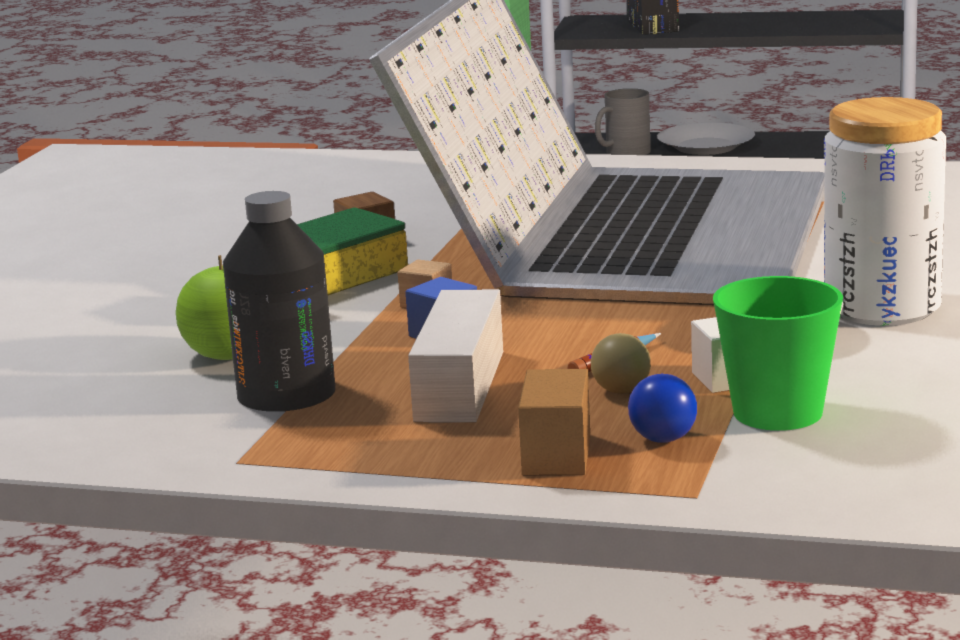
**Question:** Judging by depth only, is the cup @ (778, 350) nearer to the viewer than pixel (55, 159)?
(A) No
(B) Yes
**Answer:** B

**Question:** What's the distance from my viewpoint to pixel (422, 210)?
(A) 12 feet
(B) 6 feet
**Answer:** B

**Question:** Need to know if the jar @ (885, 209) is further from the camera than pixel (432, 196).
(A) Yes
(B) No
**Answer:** B

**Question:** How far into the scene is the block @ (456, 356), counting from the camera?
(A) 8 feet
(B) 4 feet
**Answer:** B

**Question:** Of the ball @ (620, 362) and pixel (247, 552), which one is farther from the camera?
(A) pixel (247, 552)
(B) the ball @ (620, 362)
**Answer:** A

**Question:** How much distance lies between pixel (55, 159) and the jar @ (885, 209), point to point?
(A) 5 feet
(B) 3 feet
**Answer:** B

